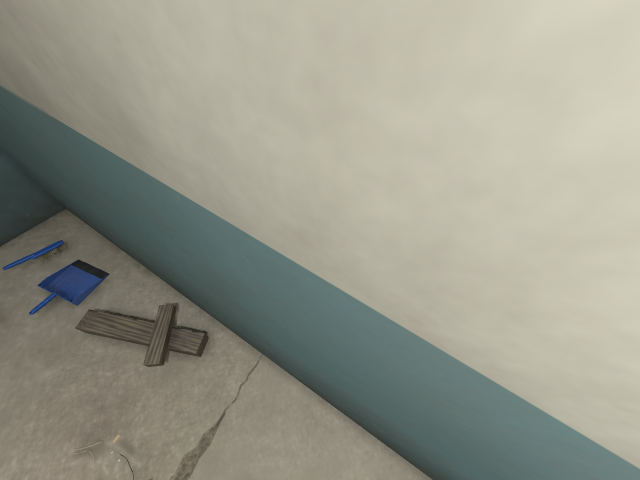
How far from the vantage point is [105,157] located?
1.577 feet

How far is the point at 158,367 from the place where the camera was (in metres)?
1.262

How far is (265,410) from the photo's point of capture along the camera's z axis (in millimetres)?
1195

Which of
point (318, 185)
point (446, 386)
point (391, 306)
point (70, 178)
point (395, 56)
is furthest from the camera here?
point (70, 178)

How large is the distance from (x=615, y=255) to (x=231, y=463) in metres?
1.433

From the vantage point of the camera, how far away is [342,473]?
1.088 metres

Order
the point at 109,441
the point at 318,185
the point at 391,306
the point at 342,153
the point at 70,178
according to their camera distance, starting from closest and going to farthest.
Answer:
the point at 342,153
the point at 318,185
the point at 391,306
the point at 70,178
the point at 109,441

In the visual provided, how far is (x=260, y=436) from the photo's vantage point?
1138mm

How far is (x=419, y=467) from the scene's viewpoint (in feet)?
3.473

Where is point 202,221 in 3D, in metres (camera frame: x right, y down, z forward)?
(-0.199, -0.031, 0.432)

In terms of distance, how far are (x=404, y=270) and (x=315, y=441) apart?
1.268 metres

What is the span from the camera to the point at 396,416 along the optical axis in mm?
646

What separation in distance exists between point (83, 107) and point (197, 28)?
33.4cm

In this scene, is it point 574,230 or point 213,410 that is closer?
point 574,230

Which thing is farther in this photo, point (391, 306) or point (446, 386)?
point (446, 386)

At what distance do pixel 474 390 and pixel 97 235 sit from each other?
2.138 m

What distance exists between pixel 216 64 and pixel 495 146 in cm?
19.0

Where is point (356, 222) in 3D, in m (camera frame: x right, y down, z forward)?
(0.032, -0.015, 0.221)

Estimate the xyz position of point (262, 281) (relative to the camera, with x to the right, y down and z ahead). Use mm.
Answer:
(-108, 78, 480)

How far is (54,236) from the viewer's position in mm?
1638

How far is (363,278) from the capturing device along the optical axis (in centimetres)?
27.8

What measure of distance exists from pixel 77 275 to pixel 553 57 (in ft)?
6.813

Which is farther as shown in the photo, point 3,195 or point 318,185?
point 3,195
